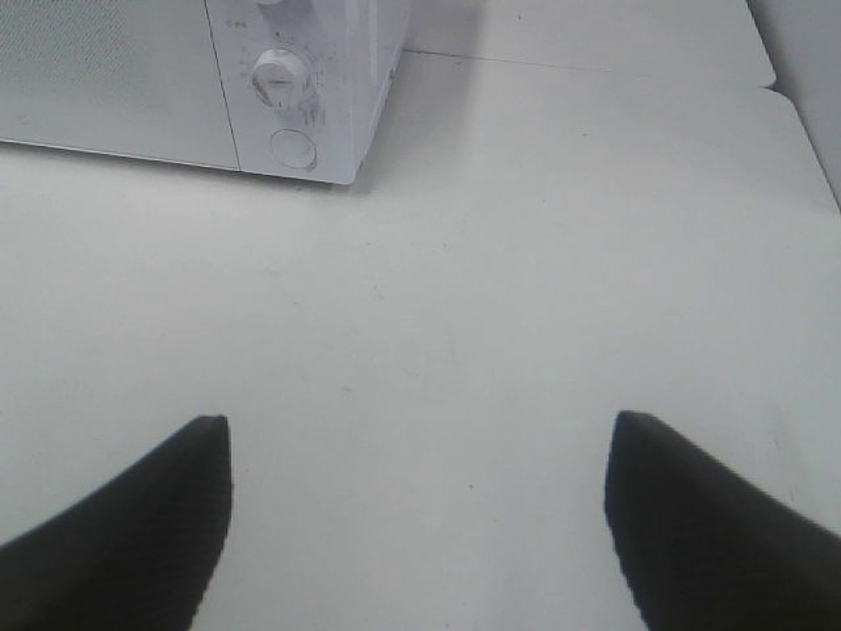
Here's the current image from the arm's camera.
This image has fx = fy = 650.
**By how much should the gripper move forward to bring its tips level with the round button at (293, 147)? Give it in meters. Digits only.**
0.407

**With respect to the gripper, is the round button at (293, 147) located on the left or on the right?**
left

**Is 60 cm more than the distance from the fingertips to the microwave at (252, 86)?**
Yes

